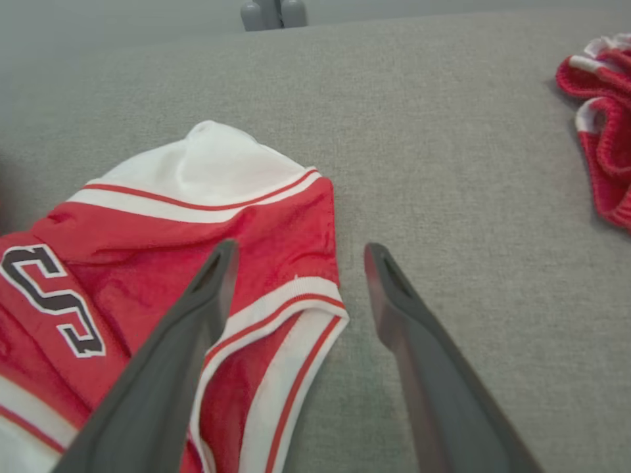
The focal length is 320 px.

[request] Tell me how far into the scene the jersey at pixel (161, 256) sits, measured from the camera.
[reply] 15.8 centimetres
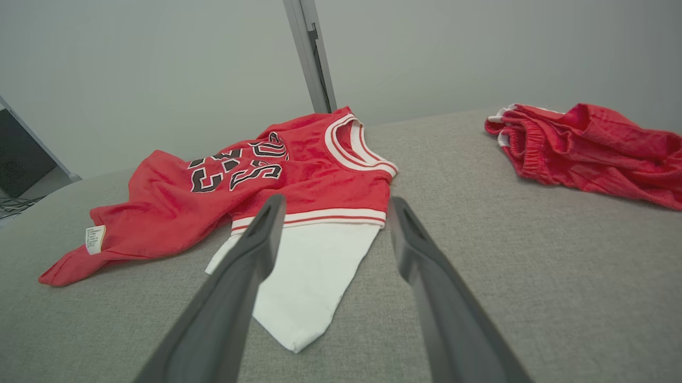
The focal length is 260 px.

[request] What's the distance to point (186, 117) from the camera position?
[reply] 75.2 centimetres
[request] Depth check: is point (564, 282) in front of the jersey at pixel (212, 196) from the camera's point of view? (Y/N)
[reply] Y
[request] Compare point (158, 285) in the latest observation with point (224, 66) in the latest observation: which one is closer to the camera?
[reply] point (158, 285) in the latest observation
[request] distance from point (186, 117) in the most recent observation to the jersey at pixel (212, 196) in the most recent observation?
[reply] 59.8 centimetres
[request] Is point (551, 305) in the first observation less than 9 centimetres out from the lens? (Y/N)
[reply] N
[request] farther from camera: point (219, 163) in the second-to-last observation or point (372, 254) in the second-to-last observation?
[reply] point (219, 163) in the second-to-last observation
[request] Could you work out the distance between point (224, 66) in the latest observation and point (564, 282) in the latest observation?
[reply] 75.8 centimetres
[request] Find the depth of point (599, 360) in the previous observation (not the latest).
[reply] 14.9 centimetres
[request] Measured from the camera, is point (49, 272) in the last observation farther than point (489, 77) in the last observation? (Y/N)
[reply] N
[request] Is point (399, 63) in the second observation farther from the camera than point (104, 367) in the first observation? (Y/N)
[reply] Y
